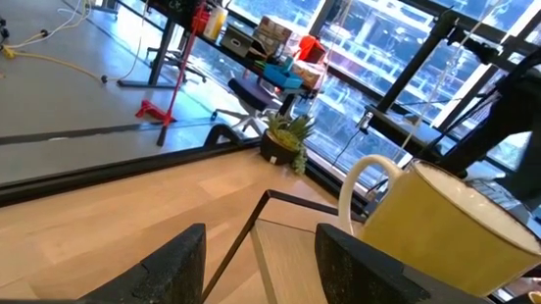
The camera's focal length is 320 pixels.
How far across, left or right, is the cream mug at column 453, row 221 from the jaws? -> 11.9 centimetres to the right
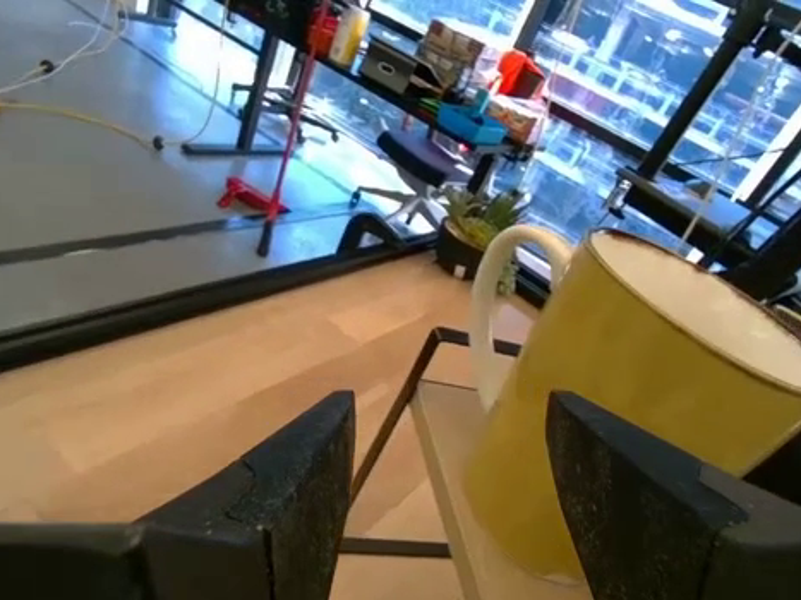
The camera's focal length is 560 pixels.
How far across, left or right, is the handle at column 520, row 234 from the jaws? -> 3.8 centimetres to the right
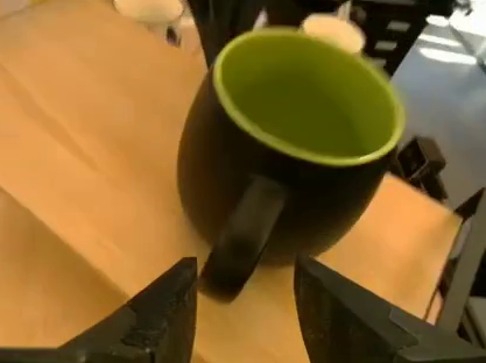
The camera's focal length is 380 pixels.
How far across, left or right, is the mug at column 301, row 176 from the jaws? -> 2.6 centimetres to the right
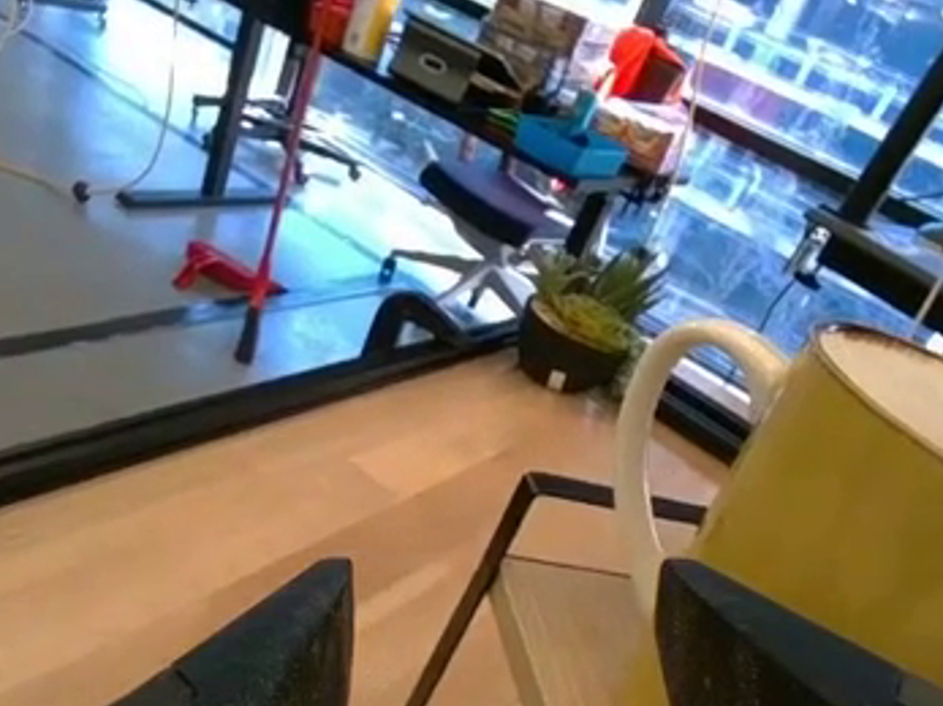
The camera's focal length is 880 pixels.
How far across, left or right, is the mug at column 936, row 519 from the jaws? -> 7.7 centimetres to the right
